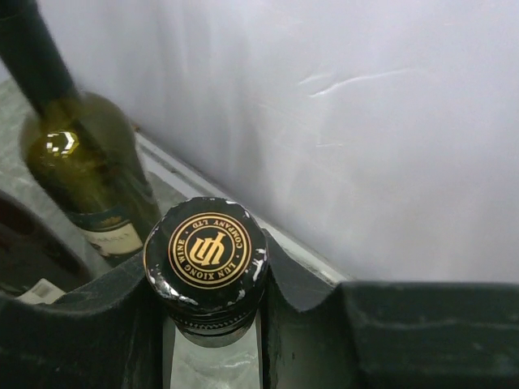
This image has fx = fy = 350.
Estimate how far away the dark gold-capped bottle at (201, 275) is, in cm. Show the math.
Actual size ≈ 2.8 cm
Endpoints: (161, 299), (265, 238)
Size in the image = sqrt((265 - 161)^2 + (299 - 238)^2) = 121 px
Depth = focal length * actual size / size in the image = 350 * 2.8 / 121 = 8.1 cm
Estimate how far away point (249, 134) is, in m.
0.358
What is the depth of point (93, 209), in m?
0.247
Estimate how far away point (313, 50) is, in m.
0.242
